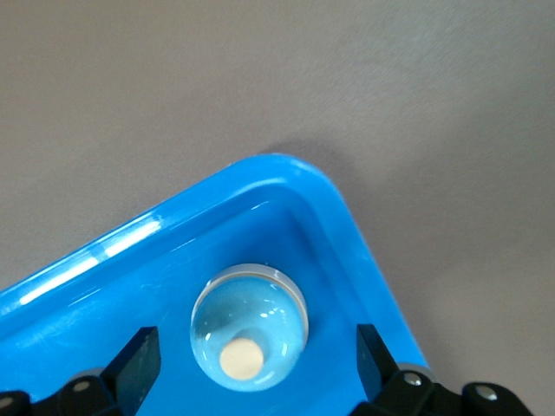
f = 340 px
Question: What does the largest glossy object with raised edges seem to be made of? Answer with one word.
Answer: Plastic

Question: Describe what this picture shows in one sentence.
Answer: A shiny light-blue dome with a pale rim and a cream round button, which looks like a desk bell, sits in a blue tray on a greyish surface, with two black gripper fingers at the bottom edge.

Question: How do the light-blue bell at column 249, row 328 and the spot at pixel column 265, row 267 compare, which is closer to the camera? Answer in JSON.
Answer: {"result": "light-blue bell at column 249, row 328"}

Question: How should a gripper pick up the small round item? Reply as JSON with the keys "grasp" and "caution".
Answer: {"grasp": "close the fingers gently on opposite sides of its rim", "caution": "avoid pressing the round knob and do not squeeze hard, as the smooth curved surface may slip"}

